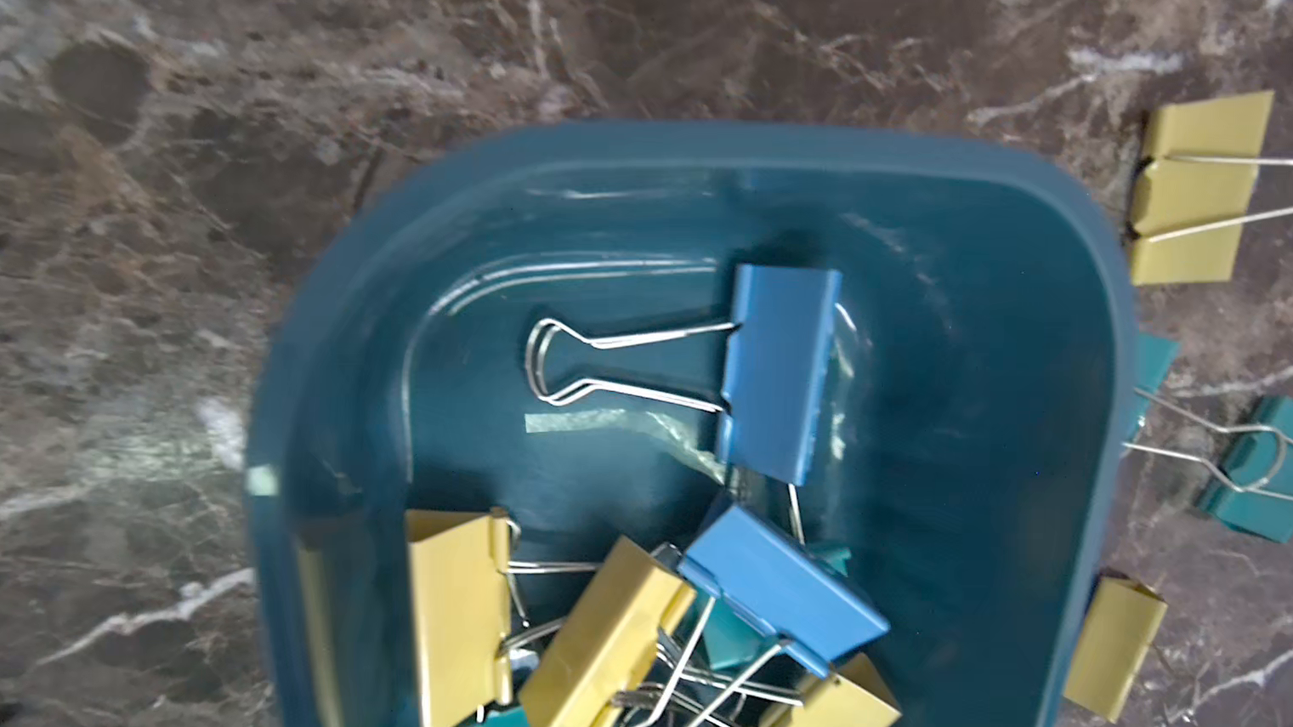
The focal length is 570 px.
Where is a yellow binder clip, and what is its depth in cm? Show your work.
Position in the image: (1127, 609)
Opposite edges: (1084, 707), (1137, 583)
Span in pixels = √((1137 - 1084)² + (707 - 583)²) = 135 px
True span ≈ 5.2 cm
Depth = focal length · true span / span in pixels = 570 · 5.2 / 135 = 22.0 cm
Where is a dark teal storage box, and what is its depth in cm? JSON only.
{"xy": [974, 368], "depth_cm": 13.8}
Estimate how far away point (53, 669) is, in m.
0.135
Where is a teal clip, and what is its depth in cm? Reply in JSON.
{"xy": [1217, 499], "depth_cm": 23.4}
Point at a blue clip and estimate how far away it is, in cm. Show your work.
Position in the image: (741, 563)
Opposite edges: (700, 530), (856, 648)
Span in pixels = √((856 - 700)² + (648 - 530)²) = 196 px
True span ≈ 5.4 cm
Depth = focal length · true span / span in pixels = 570 · 5.4 / 196 = 15.7 cm
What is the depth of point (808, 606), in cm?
15.4
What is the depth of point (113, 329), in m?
0.121
